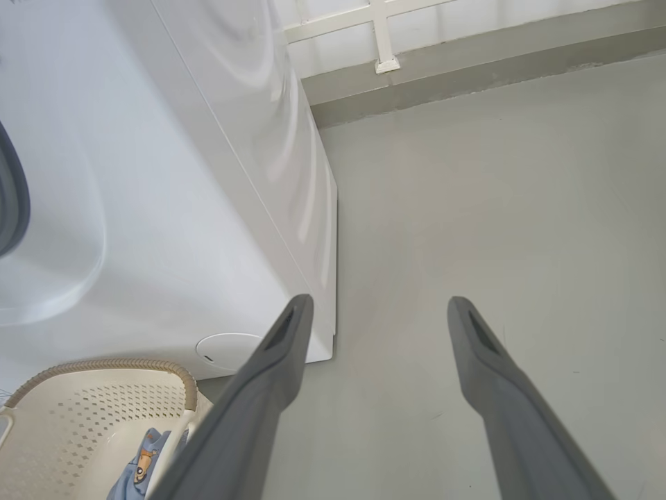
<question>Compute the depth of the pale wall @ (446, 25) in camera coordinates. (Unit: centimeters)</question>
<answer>It's about 98.2 centimeters away.</answer>
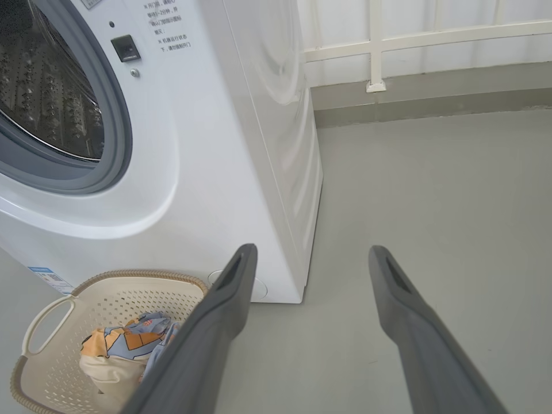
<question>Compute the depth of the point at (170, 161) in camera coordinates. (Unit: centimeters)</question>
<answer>It's about 35.3 centimeters away.</answer>
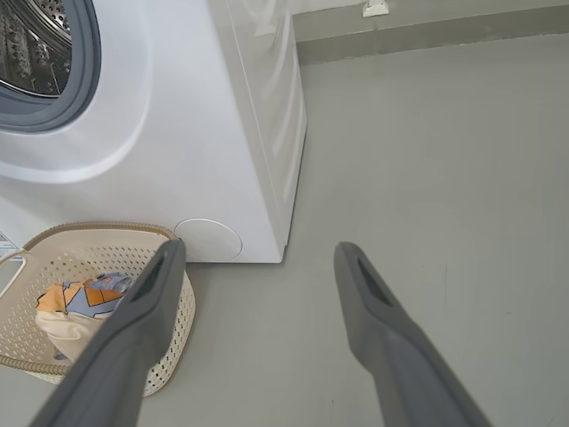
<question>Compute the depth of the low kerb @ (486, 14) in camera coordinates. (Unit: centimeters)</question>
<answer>It's about 94.0 centimeters away.</answer>
